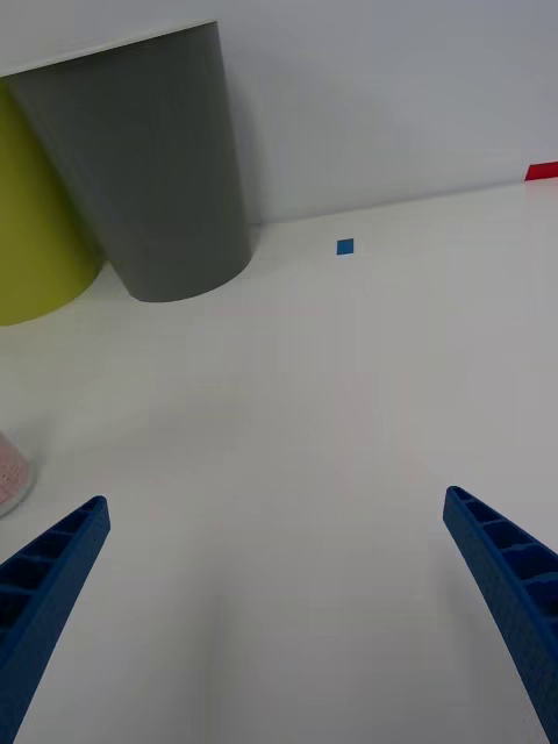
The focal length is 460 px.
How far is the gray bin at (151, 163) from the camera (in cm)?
40.1
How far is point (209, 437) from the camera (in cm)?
32.6
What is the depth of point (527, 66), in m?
0.490
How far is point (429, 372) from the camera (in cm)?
33.2
